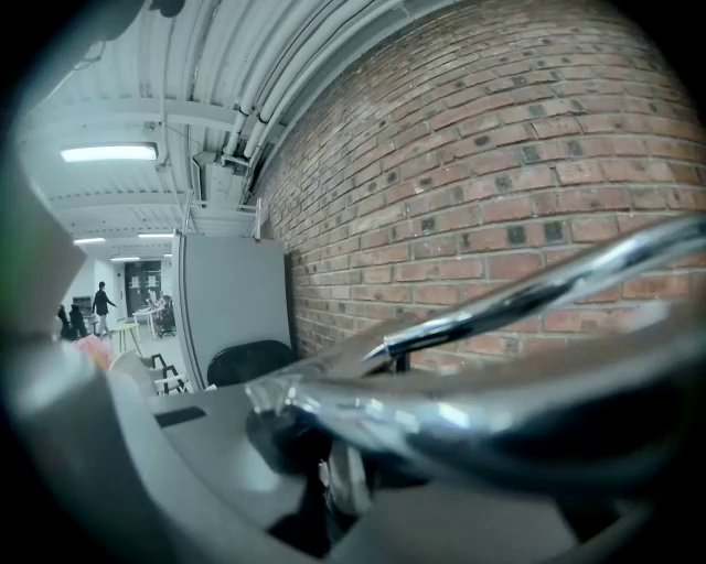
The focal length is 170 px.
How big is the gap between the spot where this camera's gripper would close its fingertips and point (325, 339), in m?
0.687

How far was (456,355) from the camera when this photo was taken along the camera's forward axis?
35.2 centimetres

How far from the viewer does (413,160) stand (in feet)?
1.315

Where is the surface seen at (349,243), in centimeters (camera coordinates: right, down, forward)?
(-2.6, -13.8, 60.2)

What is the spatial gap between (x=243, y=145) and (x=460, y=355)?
2.308 metres

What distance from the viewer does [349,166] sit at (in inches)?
22.96

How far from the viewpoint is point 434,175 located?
1.198 feet

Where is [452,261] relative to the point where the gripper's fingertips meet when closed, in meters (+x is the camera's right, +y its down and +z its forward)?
(0.232, -0.100, 0.250)

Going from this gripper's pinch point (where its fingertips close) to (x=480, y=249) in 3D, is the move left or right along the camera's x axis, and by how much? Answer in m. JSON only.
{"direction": "right", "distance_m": 0.277}

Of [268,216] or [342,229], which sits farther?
[268,216]

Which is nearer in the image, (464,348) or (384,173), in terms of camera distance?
(464,348)

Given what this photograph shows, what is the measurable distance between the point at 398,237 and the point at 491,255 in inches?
9.47

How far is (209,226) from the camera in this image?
4.111ft

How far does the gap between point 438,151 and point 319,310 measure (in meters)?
0.749

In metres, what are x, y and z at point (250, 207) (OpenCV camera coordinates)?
(-0.906, -0.637, 1.226)

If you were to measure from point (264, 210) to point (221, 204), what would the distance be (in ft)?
1.402

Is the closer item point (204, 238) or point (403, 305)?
point (403, 305)

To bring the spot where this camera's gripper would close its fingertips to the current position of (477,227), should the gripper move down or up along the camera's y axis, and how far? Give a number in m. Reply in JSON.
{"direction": "up", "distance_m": 0.172}

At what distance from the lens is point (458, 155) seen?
31.4 centimetres

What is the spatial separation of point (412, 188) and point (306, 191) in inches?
25.32

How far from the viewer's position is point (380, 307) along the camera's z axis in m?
0.517

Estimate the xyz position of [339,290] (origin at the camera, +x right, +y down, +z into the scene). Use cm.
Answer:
(-6.8, 3.5, 65.5)

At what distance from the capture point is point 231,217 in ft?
3.972

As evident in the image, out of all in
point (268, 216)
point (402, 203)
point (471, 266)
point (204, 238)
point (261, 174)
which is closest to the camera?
point (471, 266)

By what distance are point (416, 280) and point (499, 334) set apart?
235mm

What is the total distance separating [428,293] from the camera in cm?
40.3

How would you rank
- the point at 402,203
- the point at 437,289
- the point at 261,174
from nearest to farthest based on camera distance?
the point at 437,289
the point at 402,203
the point at 261,174
